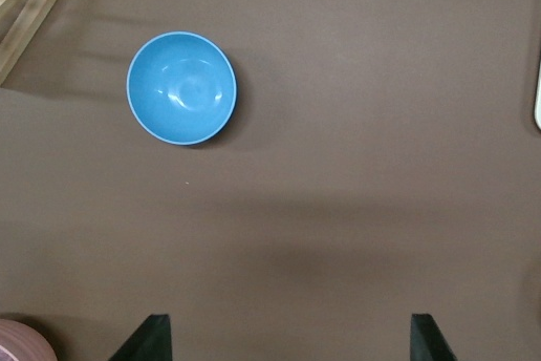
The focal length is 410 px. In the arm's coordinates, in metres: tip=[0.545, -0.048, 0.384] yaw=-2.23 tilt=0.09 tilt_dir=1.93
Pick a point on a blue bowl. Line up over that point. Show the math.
Blue bowl: at (180, 85)
Going straight down, the gripper lands at: (323, 169)
Error right in the picture ≈ -0.182 m
Error up in the picture ≈ 0.114 m
Picture right, in the arm's axes = (cos(yaw), sin(yaw)) = (cos(-2.23), sin(-2.23)) = (-0.612, -0.790)
Picture up, in the arm's axes = (-sin(yaw), cos(yaw)) = (0.790, -0.612)
Move = error right · picture right + error up · picture up = -0.182 · (-0.612, -0.790) + 0.114 · (0.790, -0.612) = (0.201, 0.074) m
Goal = tip + move = (0.545, -0.048) + (0.201, 0.074) = (0.746, 0.026) m
Length of the move = √(0.201² + 0.074²) = 0.214 m
Lined up before the move (within 0.02 m)? 0.214 ≥ 0.02, so no
